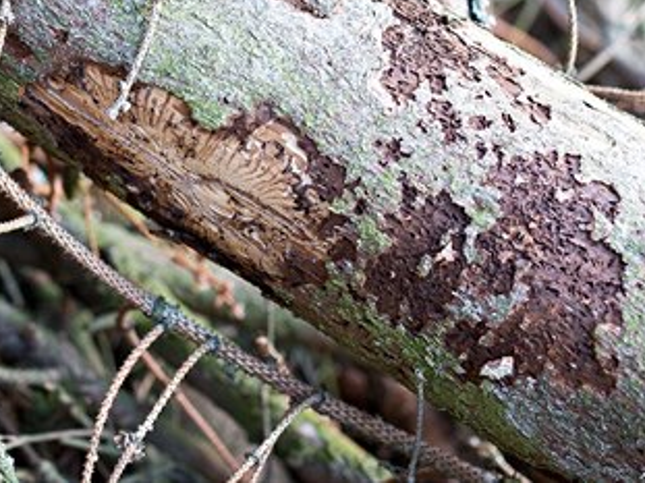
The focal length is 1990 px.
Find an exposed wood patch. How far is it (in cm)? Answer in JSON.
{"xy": [204, 171], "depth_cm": 57.4}
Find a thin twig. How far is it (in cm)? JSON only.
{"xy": [573, 19], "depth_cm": 63.7}
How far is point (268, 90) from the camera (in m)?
0.564
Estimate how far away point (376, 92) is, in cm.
56.6
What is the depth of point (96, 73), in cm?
57.2
